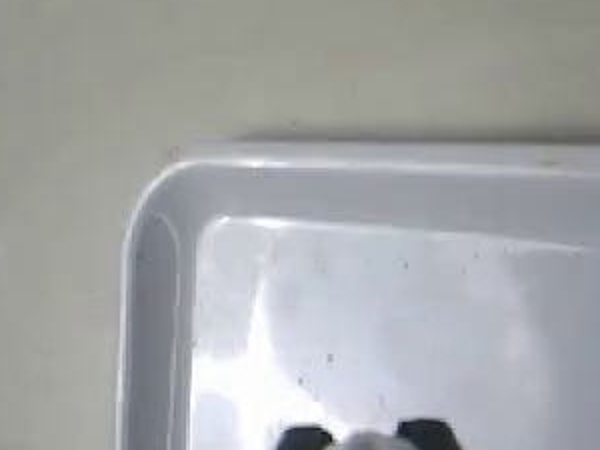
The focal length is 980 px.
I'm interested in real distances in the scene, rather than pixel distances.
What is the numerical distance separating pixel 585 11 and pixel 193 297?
0.121 meters

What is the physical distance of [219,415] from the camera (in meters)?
0.247

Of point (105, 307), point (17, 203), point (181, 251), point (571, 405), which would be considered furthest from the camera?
point (17, 203)

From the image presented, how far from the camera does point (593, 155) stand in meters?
0.174

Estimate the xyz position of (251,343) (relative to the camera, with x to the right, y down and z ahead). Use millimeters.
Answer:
(-12, 29, 240)

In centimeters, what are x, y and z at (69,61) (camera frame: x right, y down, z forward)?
(-6.6, -4.7, 28.8)

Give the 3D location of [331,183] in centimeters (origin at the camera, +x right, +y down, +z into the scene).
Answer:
(0.7, -0.9, 21.7)

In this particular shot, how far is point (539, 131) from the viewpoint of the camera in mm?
190

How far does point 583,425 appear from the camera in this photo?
18.2 cm

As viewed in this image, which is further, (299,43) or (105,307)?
(105,307)

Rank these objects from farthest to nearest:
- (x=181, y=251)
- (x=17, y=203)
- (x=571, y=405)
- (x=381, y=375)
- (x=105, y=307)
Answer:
(x=17, y=203)
(x=105, y=307)
(x=181, y=251)
(x=381, y=375)
(x=571, y=405)

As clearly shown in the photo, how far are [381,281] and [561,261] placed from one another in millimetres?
43

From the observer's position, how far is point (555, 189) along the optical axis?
18.0cm

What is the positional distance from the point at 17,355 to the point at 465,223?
6.58 inches

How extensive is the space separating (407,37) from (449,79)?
1.5 centimetres

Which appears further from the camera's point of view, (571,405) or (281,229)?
(281,229)

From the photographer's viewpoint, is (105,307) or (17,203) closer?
(105,307)

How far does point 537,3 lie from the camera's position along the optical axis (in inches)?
7.53

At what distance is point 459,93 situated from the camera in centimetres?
20.2

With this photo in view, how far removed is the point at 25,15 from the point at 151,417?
128 millimetres

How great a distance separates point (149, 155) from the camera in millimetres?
265

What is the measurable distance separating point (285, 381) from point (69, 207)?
9.4 centimetres

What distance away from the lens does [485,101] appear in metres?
0.198
